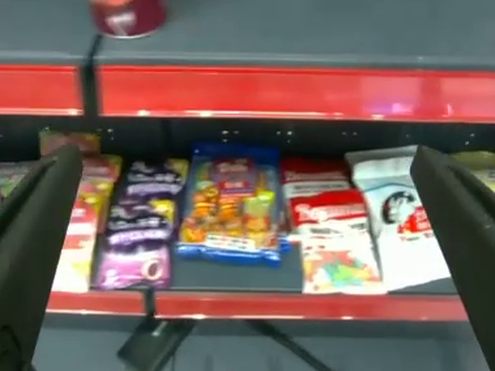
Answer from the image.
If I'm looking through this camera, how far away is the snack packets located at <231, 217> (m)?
Around 0.700 m.

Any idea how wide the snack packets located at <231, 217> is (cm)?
Around 16.5 cm across.

